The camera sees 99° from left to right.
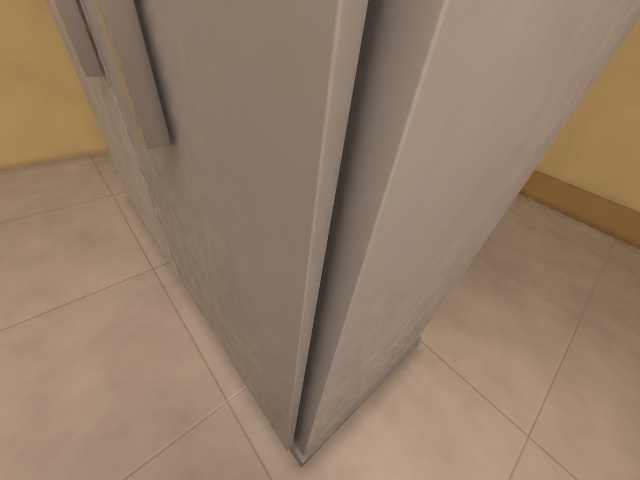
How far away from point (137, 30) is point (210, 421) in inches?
33.59

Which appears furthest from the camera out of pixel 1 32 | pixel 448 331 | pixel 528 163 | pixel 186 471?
pixel 1 32

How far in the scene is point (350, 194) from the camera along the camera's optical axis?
19.2 centimetres

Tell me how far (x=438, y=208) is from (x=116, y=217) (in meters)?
1.499

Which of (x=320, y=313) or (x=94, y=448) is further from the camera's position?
(x=94, y=448)

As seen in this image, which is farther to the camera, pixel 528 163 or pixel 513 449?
pixel 513 449

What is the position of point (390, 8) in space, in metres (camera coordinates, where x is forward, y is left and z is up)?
(0.126, -0.032, 0.105)

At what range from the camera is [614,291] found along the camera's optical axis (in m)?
1.296

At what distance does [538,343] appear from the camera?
1.041 m

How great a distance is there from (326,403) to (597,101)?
2.076m

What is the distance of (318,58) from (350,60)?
0.015 meters

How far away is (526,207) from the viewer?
1.790 metres

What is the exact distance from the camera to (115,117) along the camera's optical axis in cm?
67.1

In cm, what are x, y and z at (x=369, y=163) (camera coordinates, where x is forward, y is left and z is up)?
(16.9, -3.0, 4.7)

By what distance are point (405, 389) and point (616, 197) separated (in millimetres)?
1741

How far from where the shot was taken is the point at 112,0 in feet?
0.855

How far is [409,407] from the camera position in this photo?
828mm

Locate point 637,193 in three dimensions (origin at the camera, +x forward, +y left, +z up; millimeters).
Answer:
(1506, -1734, 254)

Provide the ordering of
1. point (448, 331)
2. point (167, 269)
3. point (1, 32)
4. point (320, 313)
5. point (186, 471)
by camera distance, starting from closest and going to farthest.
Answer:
point (320, 313), point (186, 471), point (448, 331), point (167, 269), point (1, 32)

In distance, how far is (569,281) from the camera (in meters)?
1.313

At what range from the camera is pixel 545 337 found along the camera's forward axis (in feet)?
3.492

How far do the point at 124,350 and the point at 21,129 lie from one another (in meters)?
1.443

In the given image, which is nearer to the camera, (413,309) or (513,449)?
(413,309)
